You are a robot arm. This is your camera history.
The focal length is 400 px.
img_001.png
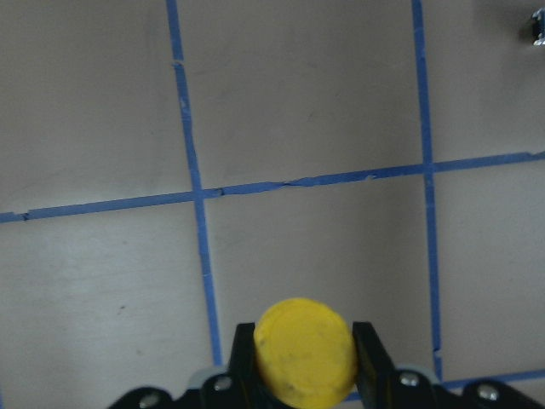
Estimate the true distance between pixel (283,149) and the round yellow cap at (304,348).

28.8 cm

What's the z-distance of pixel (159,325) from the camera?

42.7 cm

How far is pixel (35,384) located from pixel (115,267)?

16.4 cm

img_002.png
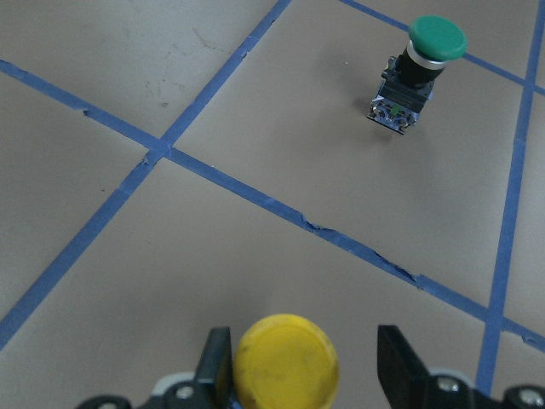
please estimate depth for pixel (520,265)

26.7 cm

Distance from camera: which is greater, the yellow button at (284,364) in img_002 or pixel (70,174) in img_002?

Pixel (70,174) in img_002

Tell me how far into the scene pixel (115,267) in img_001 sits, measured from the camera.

41.9 cm

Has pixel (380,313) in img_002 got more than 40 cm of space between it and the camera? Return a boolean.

False

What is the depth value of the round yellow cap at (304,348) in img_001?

13.7 cm

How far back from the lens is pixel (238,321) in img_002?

22.0 cm

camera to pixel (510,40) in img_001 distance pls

39.2 cm

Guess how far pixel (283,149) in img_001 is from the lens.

40.4 cm

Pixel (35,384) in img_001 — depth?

43.4 cm

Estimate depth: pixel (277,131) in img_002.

29.0 cm

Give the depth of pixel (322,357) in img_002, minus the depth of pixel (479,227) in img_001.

-27.5 cm

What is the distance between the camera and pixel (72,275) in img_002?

21.8 cm

